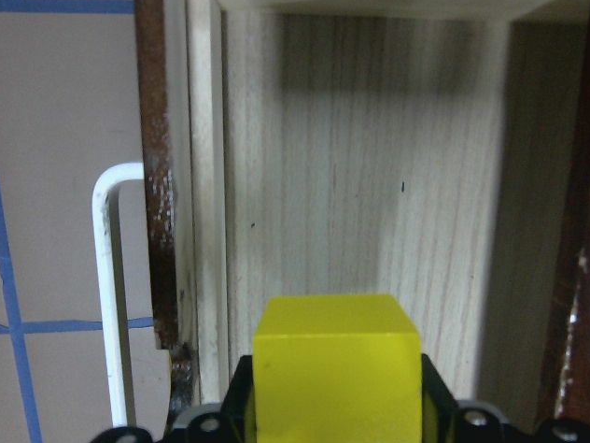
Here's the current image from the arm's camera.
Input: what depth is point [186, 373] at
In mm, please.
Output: ~174 mm
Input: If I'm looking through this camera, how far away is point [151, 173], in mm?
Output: ~145 mm
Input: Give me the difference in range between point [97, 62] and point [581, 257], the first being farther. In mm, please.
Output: ~164 mm
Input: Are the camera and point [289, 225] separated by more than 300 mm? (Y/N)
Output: N
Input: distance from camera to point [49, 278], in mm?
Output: ~344 mm
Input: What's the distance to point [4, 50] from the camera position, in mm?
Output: ~302 mm
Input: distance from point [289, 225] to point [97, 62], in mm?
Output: ~200 mm
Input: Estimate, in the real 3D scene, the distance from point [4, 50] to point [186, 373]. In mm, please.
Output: ~273 mm
